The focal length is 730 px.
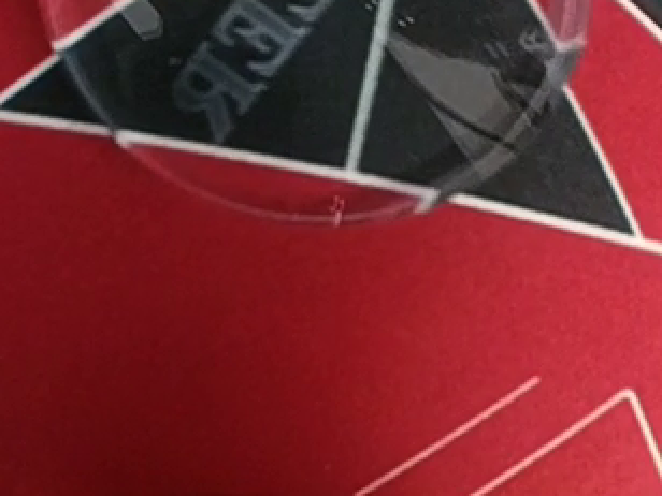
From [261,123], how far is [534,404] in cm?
5.1

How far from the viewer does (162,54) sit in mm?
76

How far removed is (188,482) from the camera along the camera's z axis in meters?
0.088

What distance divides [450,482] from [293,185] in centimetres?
4.5

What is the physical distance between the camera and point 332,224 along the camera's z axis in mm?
84

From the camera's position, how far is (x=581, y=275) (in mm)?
91

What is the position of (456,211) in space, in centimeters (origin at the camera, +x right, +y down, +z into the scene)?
(1.5, -0.4, 8.7)

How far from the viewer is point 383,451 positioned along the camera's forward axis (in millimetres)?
92

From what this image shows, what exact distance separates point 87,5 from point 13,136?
1.7 cm

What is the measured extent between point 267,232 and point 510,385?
38 millimetres

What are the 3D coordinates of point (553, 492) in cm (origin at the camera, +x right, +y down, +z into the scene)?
(3.3, 3.4, 9.7)

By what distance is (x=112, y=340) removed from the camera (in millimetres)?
83

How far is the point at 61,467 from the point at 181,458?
1.6cm

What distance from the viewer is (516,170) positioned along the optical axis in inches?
3.45

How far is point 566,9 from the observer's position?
8.0 centimetres

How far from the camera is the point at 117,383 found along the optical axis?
0.084m

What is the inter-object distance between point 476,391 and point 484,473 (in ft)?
0.041

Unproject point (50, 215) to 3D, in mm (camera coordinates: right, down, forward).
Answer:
(-32, -4, 80)
